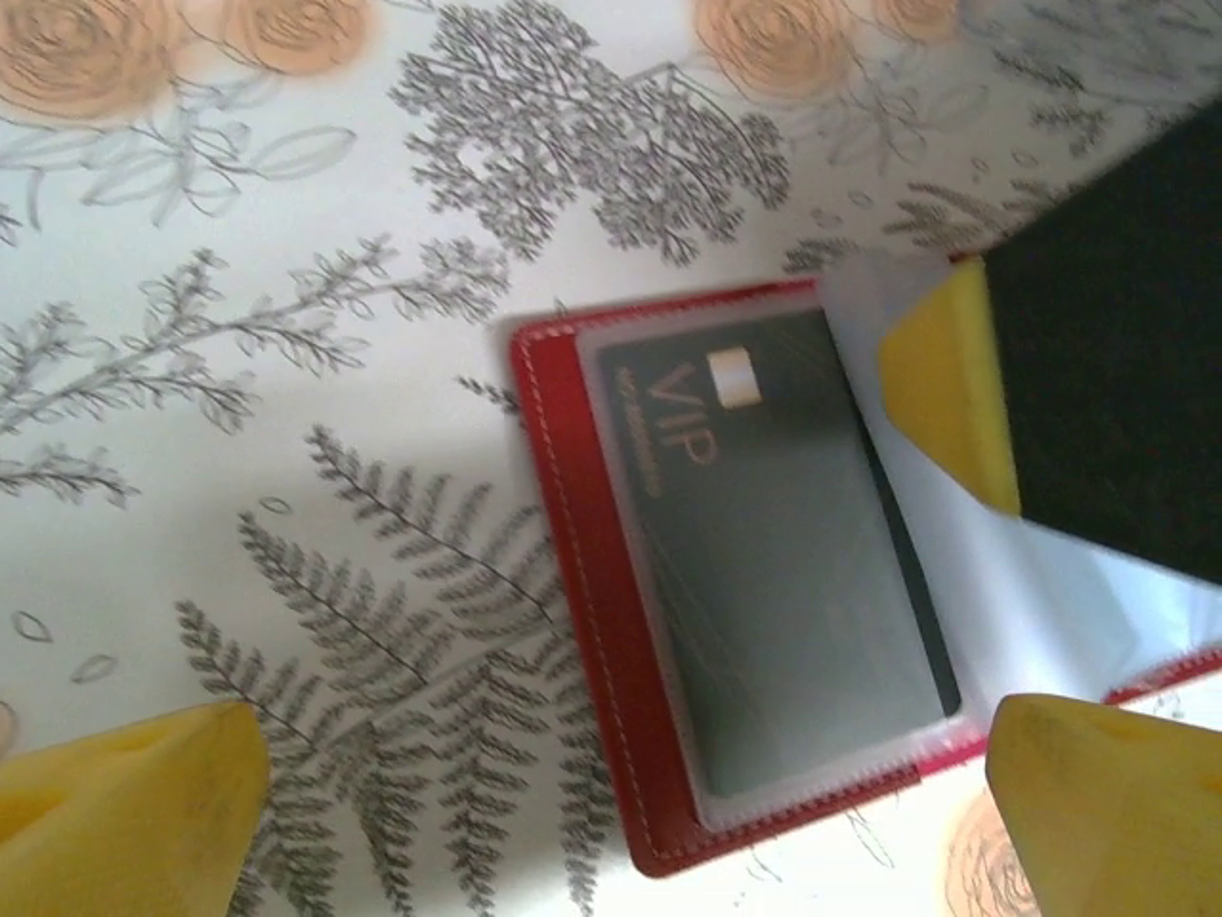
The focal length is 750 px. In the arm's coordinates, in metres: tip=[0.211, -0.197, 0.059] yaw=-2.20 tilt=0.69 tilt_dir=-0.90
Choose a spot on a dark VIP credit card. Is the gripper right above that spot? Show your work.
Dark VIP credit card: pixel (783, 554)
Going straight down, the gripper lands at: (579, 697)
Offset right in the picture ≈ 0.038 m
Offset up in the picture ≈ 0.025 m
Picture right, in the arm's axes = (cos(yaw), sin(yaw)) = (cos(-2.20), sin(-2.20)) = (-0.589, -0.808)
Picture up, in the arm's axes = (-sin(yaw), cos(yaw)) = (0.808, -0.589)
Move = offset right · picture right + offset up · picture up = 0.038 · (-0.589, -0.808) + 0.025 · (0.808, -0.589) = (-0.002, -0.045) m
New position = tip + move = (0.211, -0.197) + (-0.002, -0.045) = (0.209, -0.242) m
Distance to move = √((-0.002)² + (-0.045)²) = 0.045 m
Lined up (within 0.02 m)? 0.045 ≥ 0.02, so no
